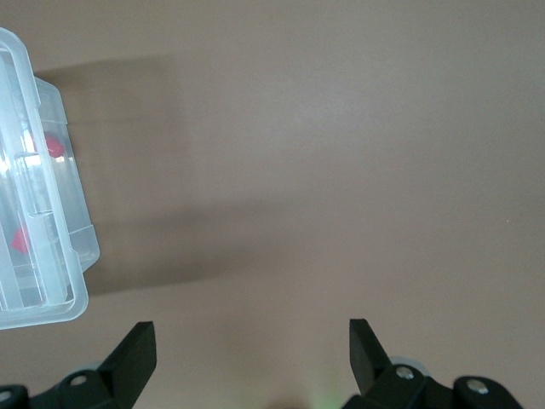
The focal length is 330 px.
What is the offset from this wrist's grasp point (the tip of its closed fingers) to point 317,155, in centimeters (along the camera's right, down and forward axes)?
(8.8, -15.1, 43.5)

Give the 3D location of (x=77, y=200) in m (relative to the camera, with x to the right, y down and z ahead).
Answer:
(-0.347, -0.009, 0.575)

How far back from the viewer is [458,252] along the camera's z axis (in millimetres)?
623

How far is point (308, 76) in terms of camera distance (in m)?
0.576

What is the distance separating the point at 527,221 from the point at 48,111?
0.868m

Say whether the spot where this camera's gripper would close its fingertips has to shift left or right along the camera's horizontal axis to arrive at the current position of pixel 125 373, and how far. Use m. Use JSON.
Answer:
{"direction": "left", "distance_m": 0.046}

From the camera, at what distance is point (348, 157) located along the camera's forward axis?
598mm

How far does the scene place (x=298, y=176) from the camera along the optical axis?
0.606 metres

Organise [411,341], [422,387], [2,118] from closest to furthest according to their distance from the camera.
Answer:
[422,387] < [2,118] < [411,341]

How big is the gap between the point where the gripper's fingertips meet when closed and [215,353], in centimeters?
56.3

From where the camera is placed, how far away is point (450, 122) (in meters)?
0.584

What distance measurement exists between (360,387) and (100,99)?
632 millimetres

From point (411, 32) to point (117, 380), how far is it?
2.103ft

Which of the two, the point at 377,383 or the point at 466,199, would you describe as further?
the point at 466,199

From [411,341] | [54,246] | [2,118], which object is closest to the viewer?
[2,118]

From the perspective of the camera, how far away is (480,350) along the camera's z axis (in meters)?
0.655

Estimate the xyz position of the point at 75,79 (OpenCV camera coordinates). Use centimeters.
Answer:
(-35.5, -22.5, 58.2)

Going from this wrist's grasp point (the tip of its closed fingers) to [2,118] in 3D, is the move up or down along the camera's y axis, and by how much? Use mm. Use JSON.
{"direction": "up", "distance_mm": 174}

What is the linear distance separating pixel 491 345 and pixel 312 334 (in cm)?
35.9

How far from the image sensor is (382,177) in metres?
0.603

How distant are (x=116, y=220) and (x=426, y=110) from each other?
1.985 ft

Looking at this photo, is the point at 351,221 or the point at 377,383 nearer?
the point at 377,383

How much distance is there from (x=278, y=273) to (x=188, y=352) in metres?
0.248

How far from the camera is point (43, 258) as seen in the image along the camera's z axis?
48.4 centimetres

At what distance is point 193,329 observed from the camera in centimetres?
65.6

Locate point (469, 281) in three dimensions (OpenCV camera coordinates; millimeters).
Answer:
(377, 147, 632)
